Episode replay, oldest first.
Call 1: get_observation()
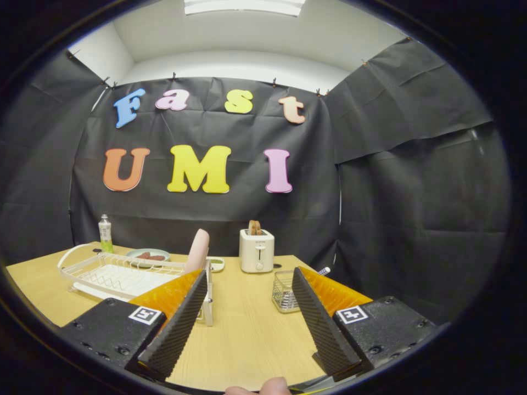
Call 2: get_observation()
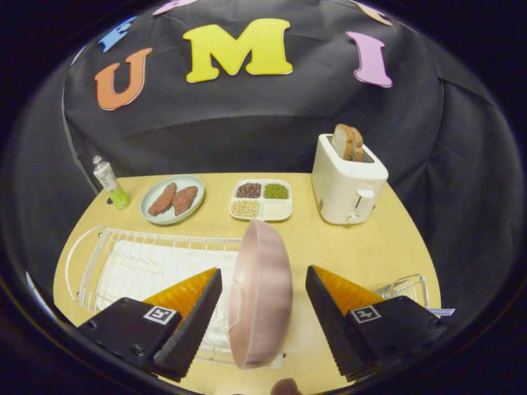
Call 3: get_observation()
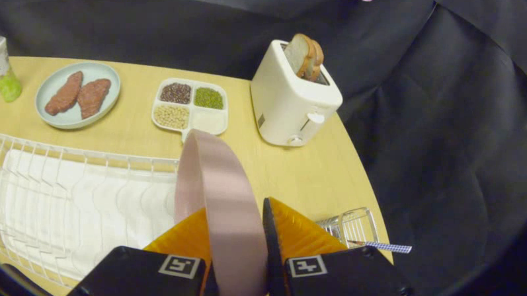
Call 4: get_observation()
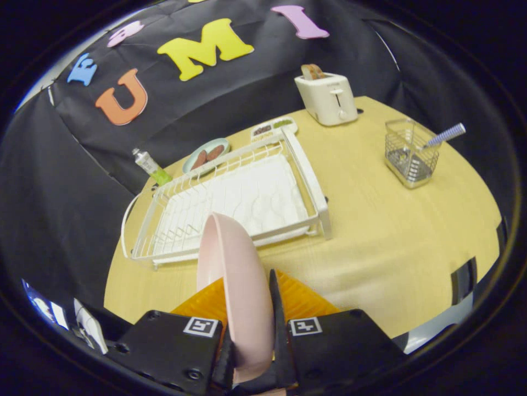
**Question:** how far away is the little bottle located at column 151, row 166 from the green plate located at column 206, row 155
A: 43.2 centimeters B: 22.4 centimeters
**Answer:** B

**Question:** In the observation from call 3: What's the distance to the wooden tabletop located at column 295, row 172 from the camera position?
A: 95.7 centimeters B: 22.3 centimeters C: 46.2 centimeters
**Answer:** C

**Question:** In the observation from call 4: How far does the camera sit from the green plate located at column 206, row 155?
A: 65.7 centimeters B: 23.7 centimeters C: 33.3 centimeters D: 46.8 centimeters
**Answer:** A

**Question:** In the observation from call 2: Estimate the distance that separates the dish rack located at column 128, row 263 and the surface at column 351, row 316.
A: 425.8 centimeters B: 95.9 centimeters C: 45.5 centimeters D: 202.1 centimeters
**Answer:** C

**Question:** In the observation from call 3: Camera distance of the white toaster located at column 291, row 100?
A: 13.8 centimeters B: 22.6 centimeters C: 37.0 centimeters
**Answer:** C

